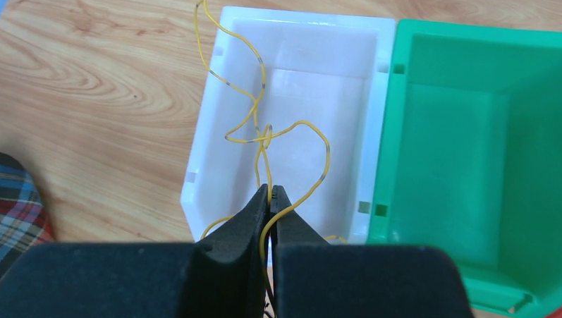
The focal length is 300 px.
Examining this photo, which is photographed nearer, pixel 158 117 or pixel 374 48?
pixel 374 48

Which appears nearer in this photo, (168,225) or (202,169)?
(202,169)

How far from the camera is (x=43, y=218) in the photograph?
284mm

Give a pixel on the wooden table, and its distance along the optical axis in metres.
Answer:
[94, 92], 0.311 metres

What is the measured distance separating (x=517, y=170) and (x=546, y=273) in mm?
76

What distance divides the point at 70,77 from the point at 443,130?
1.219 feet

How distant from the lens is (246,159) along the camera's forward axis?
0.900 ft

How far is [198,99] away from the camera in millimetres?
293

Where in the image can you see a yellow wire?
(262, 139)

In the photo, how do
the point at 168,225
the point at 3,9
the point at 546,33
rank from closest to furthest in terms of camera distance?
the point at 546,33 → the point at 168,225 → the point at 3,9

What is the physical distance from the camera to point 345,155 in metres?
0.263

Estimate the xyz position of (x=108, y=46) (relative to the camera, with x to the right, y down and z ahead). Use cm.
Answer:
(-18.1, -11.8, 31.7)

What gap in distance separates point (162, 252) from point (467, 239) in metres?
0.266

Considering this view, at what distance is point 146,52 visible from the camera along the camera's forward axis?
1.014 feet

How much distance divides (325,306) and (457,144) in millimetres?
263

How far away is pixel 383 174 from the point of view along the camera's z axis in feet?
0.594

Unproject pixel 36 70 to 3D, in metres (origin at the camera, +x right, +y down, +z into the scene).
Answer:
(-0.264, -0.095, 0.326)

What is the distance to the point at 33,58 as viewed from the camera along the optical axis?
1.079ft

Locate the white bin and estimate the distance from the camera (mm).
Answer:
(300, 29), 207 mm

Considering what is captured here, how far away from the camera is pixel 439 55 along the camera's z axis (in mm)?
210
